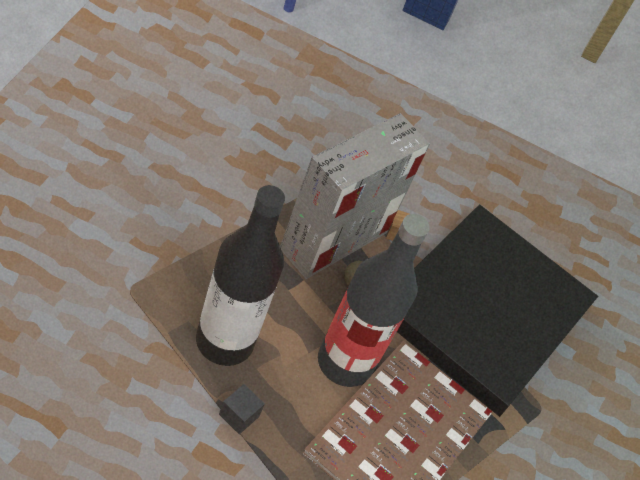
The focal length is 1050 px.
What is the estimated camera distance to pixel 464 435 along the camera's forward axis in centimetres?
132.4

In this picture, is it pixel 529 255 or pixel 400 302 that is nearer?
pixel 400 302

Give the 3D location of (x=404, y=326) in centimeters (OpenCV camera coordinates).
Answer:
(11.2, 11.5, 138.7)

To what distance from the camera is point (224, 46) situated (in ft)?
5.409

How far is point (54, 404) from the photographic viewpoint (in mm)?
1235

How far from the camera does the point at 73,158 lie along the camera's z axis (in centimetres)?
145.2

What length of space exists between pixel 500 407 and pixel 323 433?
0.241m

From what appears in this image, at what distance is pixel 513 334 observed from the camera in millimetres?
1407

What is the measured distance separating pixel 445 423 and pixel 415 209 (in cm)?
35.3

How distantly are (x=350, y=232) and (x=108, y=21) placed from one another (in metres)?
0.542

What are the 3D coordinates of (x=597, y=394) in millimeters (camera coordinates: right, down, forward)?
(378, 211, 1426)

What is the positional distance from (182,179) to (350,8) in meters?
1.544

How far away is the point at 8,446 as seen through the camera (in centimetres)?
119.2

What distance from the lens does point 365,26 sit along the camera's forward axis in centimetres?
286.0

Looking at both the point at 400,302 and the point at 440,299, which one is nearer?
the point at 400,302

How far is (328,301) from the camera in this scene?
4.622ft

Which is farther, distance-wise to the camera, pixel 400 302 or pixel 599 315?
pixel 599 315

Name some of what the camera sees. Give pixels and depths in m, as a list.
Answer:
- box (352, 194): 1.299 m
